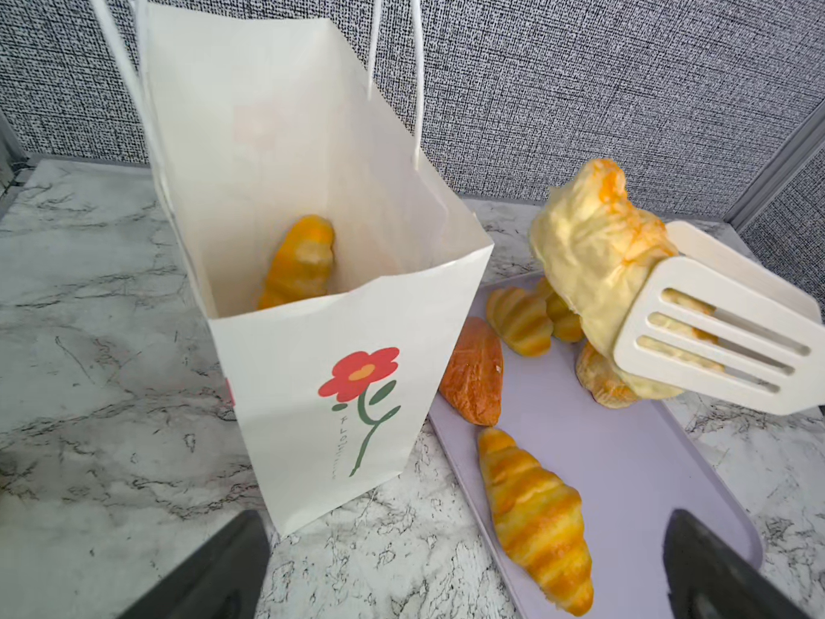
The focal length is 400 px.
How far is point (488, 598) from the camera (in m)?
0.328
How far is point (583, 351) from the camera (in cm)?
47.3
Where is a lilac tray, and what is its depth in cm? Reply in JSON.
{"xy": [622, 454], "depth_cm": 43.6}
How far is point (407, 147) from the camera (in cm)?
21.2
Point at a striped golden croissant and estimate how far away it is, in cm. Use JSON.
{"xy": [534, 505], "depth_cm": 33.5}
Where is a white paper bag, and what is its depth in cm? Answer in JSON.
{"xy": [276, 142], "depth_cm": 30.1}
